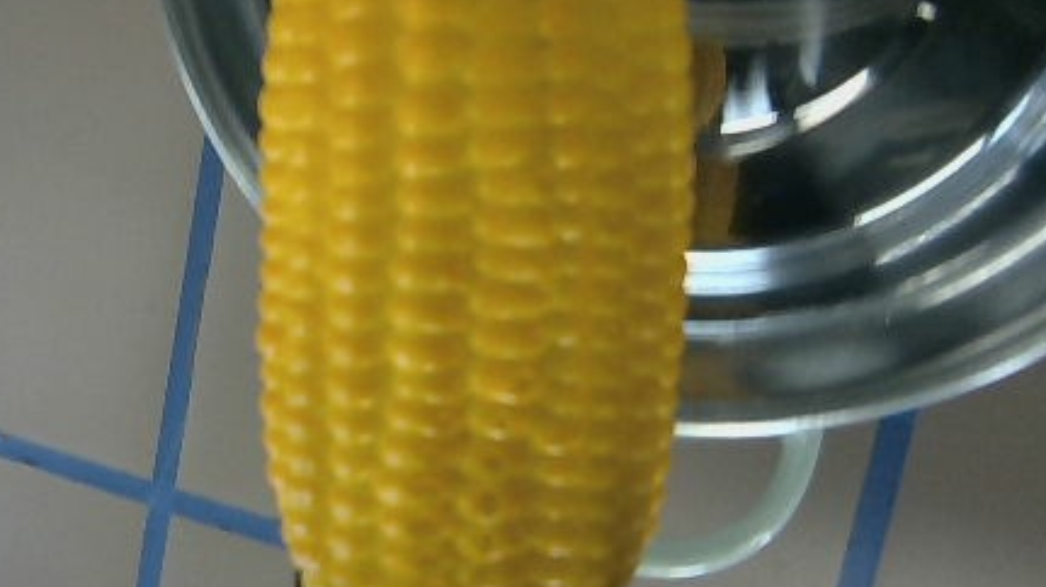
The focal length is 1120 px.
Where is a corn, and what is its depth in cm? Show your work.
Pixel: (481, 93)
Endpoints: (258, 334), (680, 338)
Size in pixels = sqrt((680 - 258)^2 + (338 - 334)^2) = 422 px
Actual size ≈ 4.6 cm
Depth = focal length * actual size / size in pixels = 1120 * 4.6 / 422 = 12.2 cm
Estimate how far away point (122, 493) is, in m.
0.430
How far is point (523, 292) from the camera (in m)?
0.115
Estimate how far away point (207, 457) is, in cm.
41.6
